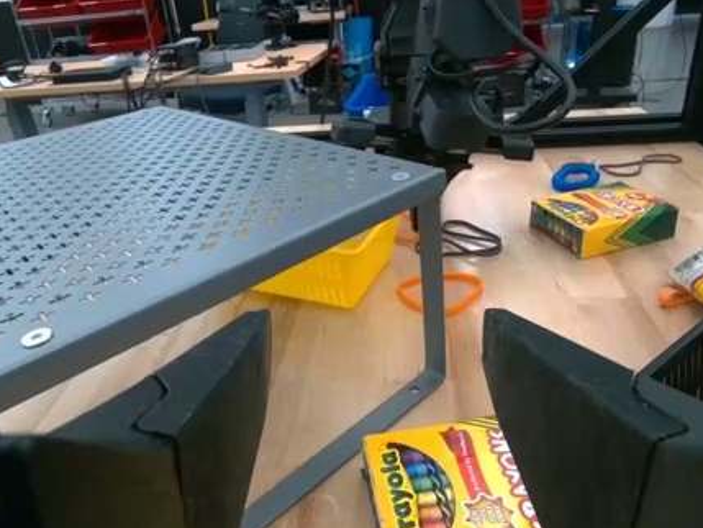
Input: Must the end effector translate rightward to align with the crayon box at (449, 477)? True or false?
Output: true
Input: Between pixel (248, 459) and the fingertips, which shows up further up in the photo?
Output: the fingertips
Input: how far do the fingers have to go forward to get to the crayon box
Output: 9.3 centimetres
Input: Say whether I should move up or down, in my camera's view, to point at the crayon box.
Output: down
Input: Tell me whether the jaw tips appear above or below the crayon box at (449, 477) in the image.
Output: above
